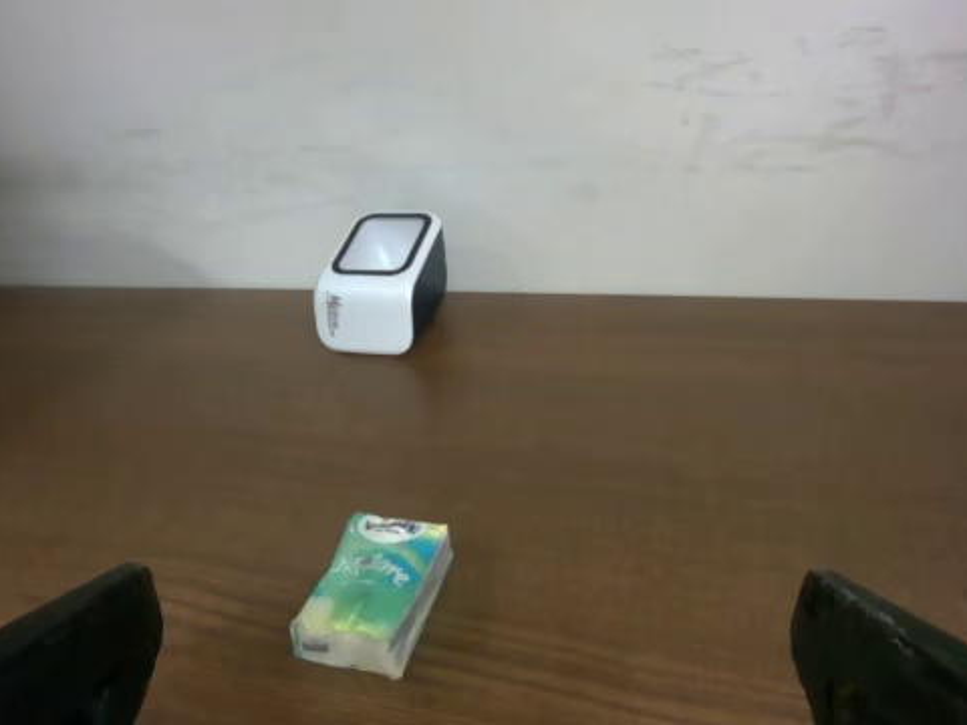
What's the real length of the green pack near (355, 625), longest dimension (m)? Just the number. 0.071
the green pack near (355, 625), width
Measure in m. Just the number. 0.049
